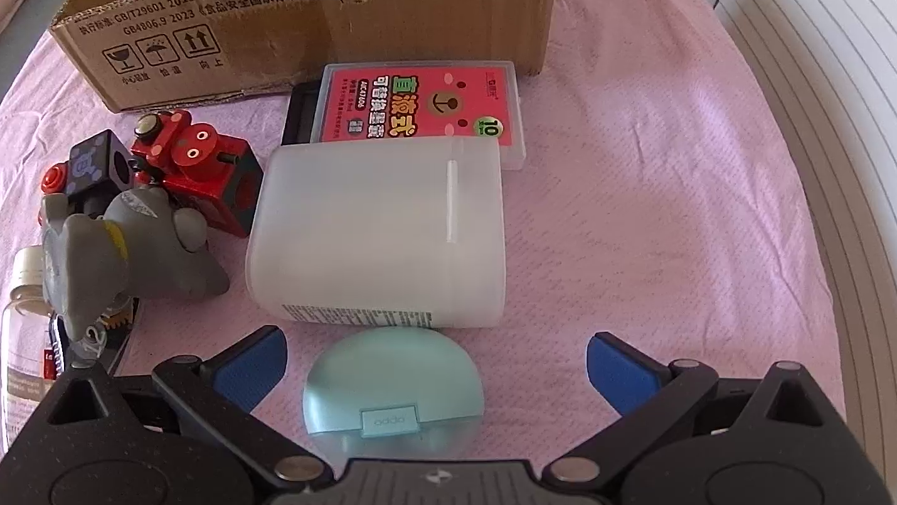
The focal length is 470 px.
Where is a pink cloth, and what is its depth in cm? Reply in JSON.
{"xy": [658, 217], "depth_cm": 18.7}
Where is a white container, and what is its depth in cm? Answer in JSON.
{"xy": [365, 232], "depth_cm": 14.6}
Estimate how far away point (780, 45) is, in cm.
38.3
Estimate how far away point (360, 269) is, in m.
0.14
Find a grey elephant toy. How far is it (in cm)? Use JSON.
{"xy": [145, 249], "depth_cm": 14.2}
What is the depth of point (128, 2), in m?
0.16
